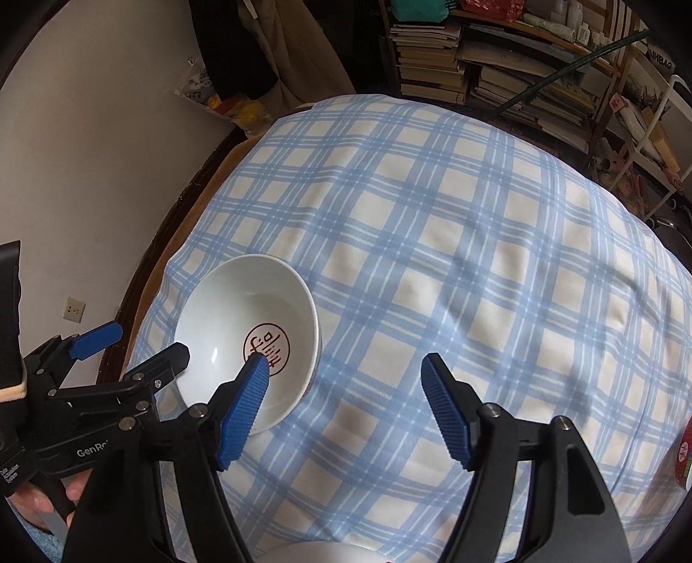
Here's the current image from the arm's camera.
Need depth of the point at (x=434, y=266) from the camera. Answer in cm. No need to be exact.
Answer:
Looks like 18 cm.
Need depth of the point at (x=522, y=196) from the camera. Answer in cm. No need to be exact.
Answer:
Looks like 18 cm.
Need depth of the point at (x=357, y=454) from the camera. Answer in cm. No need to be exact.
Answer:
Looks like 15 cm.
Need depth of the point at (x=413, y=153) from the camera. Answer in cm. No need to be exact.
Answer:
Looks like 22 cm.
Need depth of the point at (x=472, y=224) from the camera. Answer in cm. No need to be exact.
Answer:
Looks like 18 cm.
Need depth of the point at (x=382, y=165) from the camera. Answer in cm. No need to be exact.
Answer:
Looks like 22 cm.
